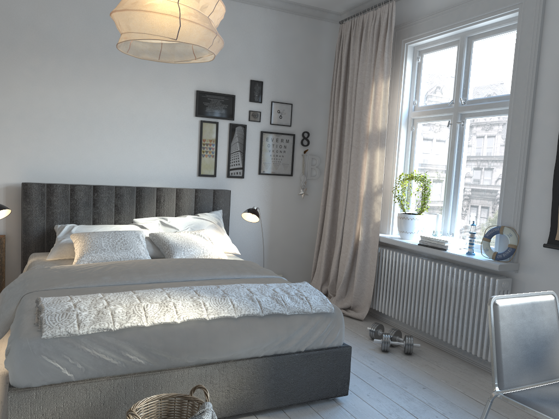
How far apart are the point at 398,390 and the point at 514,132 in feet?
5.80

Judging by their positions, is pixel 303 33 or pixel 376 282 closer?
pixel 376 282

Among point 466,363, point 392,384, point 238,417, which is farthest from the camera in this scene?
point 466,363

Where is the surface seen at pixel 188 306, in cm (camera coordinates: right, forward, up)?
(-43, 230, -42)

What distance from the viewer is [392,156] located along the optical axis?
13.7 feet

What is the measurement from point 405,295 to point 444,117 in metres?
1.43

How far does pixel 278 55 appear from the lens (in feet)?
15.2

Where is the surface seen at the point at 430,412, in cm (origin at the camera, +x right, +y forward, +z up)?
(82, 261, -105)

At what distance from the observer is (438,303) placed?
3.49 metres

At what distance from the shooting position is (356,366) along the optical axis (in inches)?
125

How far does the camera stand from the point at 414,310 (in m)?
3.81

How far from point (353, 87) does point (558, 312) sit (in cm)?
274

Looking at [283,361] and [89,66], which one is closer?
[283,361]

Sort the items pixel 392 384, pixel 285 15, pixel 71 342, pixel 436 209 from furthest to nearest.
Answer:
pixel 285 15
pixel 436 209
pixel 392 384
pixel 71 342

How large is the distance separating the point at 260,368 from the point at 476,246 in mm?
1941

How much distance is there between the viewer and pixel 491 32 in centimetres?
339

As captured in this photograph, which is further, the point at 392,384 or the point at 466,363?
the point at 466,363

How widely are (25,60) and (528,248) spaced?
3.83 metres

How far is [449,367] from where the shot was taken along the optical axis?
128 inches

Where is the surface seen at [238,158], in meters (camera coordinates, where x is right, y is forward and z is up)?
(-0.38, 4.55, 0.56)

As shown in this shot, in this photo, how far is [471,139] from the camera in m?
3.57

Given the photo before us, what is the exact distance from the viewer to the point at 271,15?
4.54 meters

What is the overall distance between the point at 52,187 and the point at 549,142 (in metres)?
3.48
